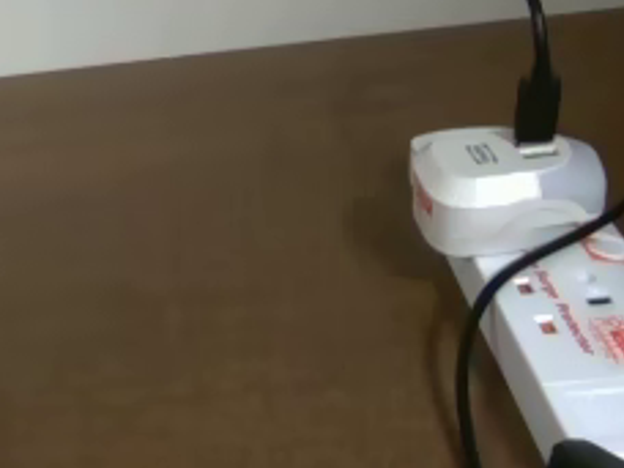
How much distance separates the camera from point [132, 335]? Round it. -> ~37 cm
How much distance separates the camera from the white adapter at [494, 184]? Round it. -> ~36 cm
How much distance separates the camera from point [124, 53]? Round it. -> ~60 cm
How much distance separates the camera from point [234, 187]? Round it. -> ~47 cm
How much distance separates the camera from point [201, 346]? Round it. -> ~37 cm
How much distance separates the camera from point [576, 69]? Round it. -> ~57 cm
